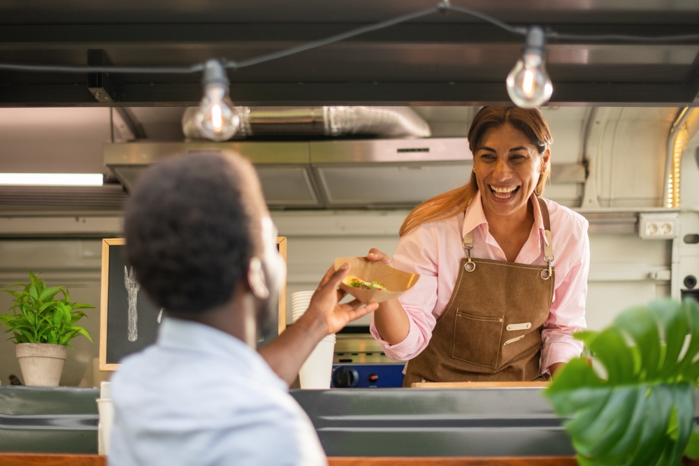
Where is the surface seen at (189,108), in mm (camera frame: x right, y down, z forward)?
(-889, -690, 3955)

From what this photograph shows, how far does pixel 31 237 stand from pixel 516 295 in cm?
334

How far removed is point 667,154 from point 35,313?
3.64 metres

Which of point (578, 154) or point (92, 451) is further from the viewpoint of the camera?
point (578, 154)

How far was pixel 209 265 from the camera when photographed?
0.83m

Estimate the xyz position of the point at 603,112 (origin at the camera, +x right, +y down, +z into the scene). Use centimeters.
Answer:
(152, -72, 427)

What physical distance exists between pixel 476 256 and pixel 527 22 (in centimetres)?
77

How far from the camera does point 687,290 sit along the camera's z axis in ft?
13.9

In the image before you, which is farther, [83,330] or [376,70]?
[83,330]

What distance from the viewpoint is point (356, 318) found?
1.50 metres

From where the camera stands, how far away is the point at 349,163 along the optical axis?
149 inches

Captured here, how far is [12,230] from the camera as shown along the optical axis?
4.36 m

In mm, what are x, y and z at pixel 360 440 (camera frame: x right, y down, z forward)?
(24, 455, 1565)

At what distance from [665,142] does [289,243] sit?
2378mm

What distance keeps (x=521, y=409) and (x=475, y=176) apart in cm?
87

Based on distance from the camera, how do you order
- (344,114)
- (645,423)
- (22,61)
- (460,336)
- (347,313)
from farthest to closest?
1. (344,114)
2. (460,336)
3. (22,61)
4. (347,313)
5. (645,423)

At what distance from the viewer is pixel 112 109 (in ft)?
13.8

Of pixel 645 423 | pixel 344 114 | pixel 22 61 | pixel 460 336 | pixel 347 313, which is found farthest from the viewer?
pixel 344 114

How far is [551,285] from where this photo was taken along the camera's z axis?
2.17m

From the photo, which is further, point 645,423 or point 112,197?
point 112,197

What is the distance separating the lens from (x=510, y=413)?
62.1 inches

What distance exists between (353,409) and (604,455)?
57 cm

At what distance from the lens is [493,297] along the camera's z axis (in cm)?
216
